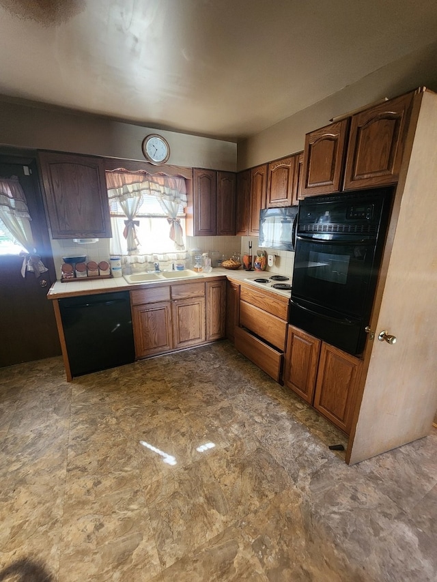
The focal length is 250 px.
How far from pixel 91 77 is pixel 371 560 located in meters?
3.31

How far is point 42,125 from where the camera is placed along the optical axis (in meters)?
2.32

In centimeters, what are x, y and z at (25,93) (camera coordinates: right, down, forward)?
(-159, -163, 207)

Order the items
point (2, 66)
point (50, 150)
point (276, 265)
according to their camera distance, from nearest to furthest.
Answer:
point (2, 66)
point (50, 150)
point (276, 265)

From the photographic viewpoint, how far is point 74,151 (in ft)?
8.11

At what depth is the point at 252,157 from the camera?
304 centimetres

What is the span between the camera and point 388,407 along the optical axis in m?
1.62

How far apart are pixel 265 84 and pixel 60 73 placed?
4.88 feet

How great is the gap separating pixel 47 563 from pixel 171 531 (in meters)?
0.56

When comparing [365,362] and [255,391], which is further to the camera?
[255,391]

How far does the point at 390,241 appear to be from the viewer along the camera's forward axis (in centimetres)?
125

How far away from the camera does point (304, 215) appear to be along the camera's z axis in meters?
1.93

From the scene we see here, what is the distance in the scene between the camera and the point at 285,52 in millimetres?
1559

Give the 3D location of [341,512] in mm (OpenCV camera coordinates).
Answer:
(665, 1205, 1363)

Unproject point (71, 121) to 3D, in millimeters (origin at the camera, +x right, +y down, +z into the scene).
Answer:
(-1417, -1637, 2418)

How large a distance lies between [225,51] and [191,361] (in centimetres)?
266

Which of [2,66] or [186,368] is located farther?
[186,368]

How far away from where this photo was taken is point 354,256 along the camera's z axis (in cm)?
157

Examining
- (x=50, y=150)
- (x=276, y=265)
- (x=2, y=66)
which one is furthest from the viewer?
(x=276, y=265)

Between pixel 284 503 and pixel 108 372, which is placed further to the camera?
pixel 108 372

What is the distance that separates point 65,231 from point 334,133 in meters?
2.54

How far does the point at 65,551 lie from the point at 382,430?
6.19 feet

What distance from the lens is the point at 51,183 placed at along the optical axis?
8.00ft
